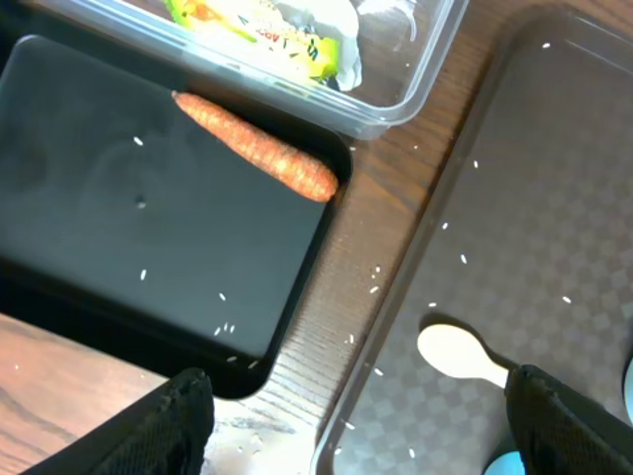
What's the distance to the carrot stick at (255,145) from the camera position? Tell me briefly.
It's about 29.7 cm away.
What's the distance to the wrapper at (248,33) from the camera position? Tell me briefly.
It's about 27.6 cm away.
What's the distance to the black tray at (103,224) from the camera position? Tell me briefly.
It's about 32.3 cm away.
What's the distance to the point at (623,348) from the camera position? Tell me briefly.
It's about 30.3 cm away.
What's the distance to the point at (63,250) from the camera position? Tell me briefly.
It's about 32.4 cm away.
What's the distance to the point at (434,155) from the camera position? Tell me briefly.
It's about 31.3 cm away.
What distance separates the point at (318,297) from the camera? Tell me briefly.
About 31.7 cm from the camera.
What's the distance from my viewpoint to the point at (189,411)? Tell me briefly.
Somewhere near 8.8 cm.
